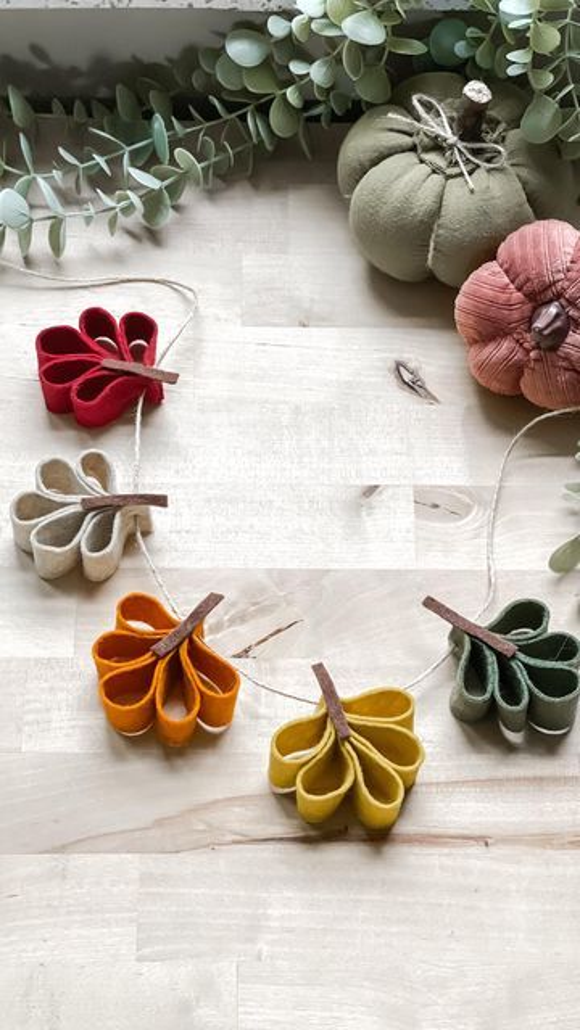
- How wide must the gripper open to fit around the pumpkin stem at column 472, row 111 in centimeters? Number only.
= 1.2
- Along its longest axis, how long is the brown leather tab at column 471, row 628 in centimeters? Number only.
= 5.0
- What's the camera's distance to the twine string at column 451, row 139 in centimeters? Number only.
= 108.5
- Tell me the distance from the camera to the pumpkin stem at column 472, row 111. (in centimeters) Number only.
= 106.5
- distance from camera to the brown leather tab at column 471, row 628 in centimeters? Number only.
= 102.1
